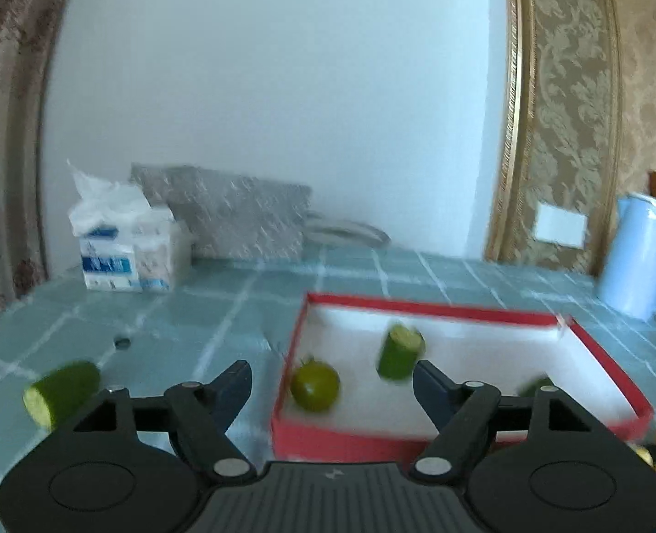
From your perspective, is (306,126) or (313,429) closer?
(313,429)

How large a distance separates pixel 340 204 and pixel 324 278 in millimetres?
363

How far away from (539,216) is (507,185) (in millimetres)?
127

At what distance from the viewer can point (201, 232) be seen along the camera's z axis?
48.5 cm

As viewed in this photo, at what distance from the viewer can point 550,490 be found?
0.043 meters

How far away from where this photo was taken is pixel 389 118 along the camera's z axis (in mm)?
747

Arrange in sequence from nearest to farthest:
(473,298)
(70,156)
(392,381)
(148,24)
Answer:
(392,381), (473,298), (148,24), (70,156)

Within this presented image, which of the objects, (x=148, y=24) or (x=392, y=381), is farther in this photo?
(x=148, y=24)

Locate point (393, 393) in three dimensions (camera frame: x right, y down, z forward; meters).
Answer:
(0.052, 0.100, 0.256)

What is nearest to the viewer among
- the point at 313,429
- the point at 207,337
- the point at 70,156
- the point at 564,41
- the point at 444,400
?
the point at 444,400

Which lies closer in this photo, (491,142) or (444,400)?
(444,400)

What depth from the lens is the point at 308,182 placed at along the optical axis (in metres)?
0.792

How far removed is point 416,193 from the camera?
2.626ft

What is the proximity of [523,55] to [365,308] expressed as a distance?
28.55 inches

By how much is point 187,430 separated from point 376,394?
8.06 inches

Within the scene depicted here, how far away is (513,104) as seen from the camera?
635mm

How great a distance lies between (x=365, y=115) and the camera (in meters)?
0.745

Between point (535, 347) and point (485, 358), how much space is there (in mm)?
82

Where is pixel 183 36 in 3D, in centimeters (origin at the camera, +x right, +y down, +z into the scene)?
(-36.7, -58.9, 67.1)

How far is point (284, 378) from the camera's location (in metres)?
0.220

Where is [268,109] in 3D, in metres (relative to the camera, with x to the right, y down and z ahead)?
(-0.139, -0.367, 0.739)

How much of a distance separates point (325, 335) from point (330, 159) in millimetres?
546

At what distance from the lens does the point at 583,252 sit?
74.7 cm
